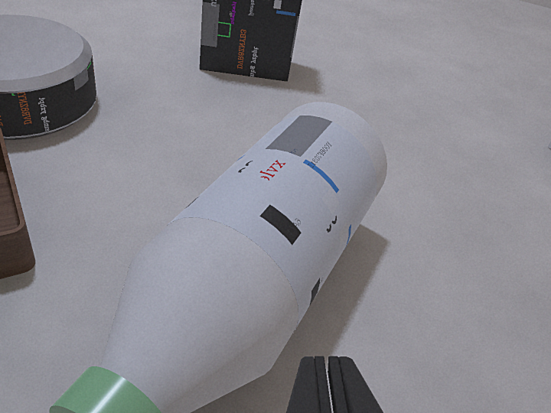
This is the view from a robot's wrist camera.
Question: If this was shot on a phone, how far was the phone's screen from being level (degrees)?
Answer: 48

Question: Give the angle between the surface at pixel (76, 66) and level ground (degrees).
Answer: 45

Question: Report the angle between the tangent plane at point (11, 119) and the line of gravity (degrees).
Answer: 0

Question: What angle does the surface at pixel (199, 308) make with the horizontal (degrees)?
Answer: 32

